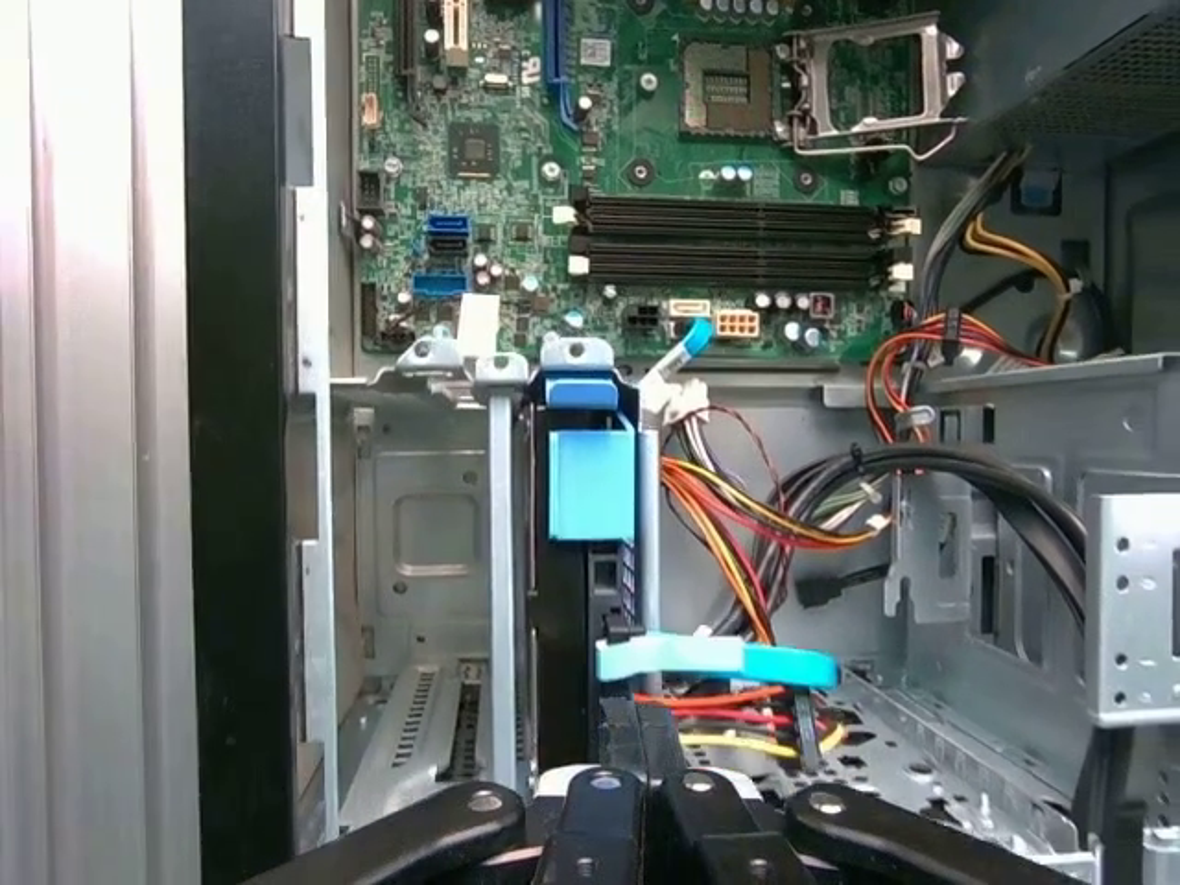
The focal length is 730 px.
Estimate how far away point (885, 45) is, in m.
0.32
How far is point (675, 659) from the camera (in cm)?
17.1
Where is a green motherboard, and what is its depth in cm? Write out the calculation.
Position in the image: (509, 115)
Edge pixels: (358, 182), (908, 182)
Size in the image = 908 - 358 = 550 px
Actual size ≈ 24.2 cm
Depth = focal length * actual size / size in the image = 730 * 24.2 / 550 = 32.1 cm
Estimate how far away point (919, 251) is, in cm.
33.8
